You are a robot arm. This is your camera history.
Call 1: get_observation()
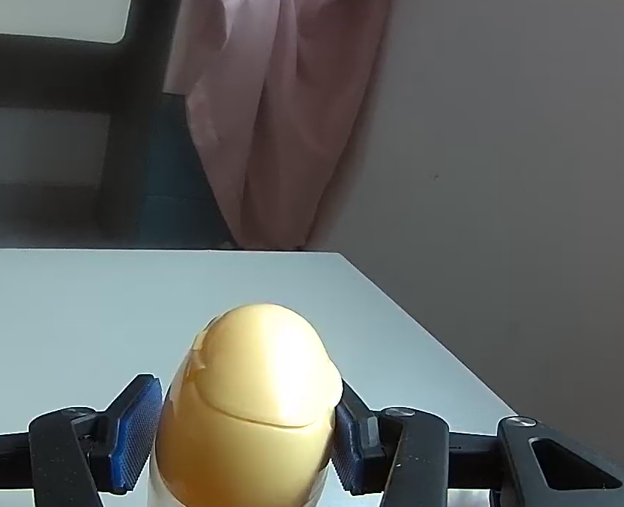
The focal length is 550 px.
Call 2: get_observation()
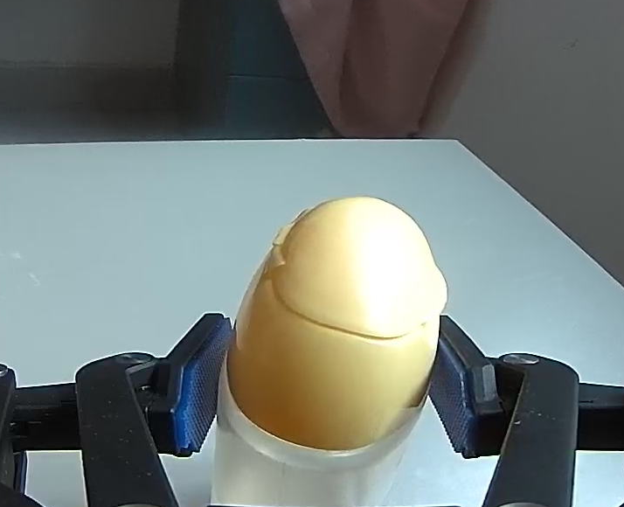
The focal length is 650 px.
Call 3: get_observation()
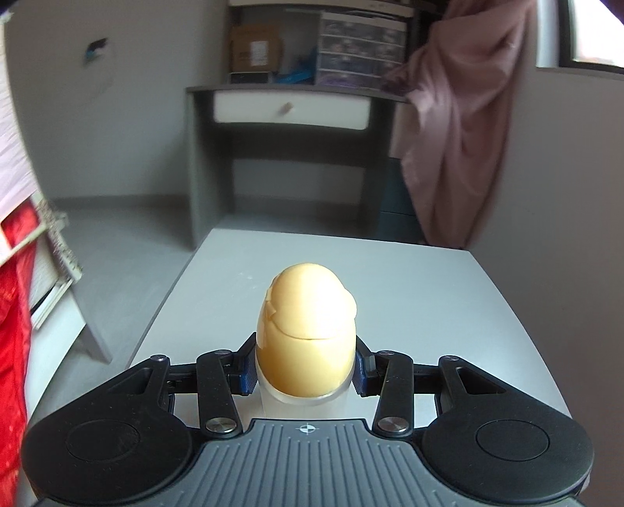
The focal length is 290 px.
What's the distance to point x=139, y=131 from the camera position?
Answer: 142.8 centimeters.
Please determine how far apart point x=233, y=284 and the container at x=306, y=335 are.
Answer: About 24.7 centimeters apart.
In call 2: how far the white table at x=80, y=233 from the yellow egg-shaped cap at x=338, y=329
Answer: Approximately 25.1 centimeters.
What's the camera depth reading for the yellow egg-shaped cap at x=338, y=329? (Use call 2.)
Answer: Close to 10.8 centimeters.
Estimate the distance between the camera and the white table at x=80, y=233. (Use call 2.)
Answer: The white table at x=80, y=233 sits about 32.6 centimeters away.
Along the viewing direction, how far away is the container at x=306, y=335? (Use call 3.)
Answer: The camera is 9.4 centimeters from the container at x=306, y=335.
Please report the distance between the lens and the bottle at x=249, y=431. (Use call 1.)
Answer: I'd estimate 10.5 centimeters.
